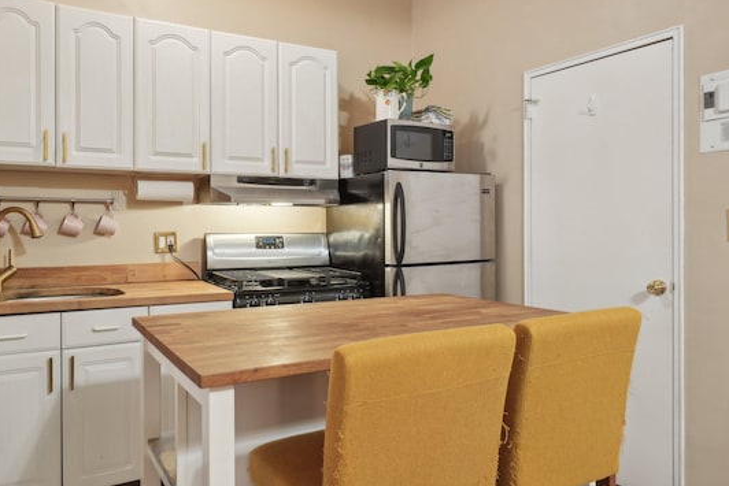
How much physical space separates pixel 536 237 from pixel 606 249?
1.50ft

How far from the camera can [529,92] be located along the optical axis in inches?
123

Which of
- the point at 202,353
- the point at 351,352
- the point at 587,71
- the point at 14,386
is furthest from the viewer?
the point at 587,71

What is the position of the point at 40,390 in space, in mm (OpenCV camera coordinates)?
(-1366, 623, 2267)

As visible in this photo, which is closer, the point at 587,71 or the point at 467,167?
the point at 587,71

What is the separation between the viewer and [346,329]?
1.58m

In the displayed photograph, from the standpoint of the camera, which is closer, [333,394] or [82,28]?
[333,394]

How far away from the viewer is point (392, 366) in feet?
3.48

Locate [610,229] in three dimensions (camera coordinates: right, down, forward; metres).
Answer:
(1.20, -0.07, 2.71)

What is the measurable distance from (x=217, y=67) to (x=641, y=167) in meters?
2.19

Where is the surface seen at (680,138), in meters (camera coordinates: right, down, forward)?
(1.36, -0.45, 2.40)

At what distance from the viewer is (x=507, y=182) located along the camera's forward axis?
3.33 meters

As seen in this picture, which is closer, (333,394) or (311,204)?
(333,394)

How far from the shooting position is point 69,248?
9.35ft

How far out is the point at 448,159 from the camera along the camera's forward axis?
3.30m

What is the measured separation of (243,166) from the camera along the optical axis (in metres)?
3.01

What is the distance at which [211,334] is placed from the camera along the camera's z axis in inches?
58.3

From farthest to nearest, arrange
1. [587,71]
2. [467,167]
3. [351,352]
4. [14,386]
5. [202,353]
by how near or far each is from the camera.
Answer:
1. [467,167]
2. [587,71]
3. [14,386]
4. [202,353]
5. [351,352]

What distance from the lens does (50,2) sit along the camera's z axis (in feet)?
8.71

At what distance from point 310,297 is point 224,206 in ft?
2.96

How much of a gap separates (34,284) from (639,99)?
3.10 m

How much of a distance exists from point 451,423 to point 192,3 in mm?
2953

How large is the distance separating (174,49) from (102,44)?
0.35 metres
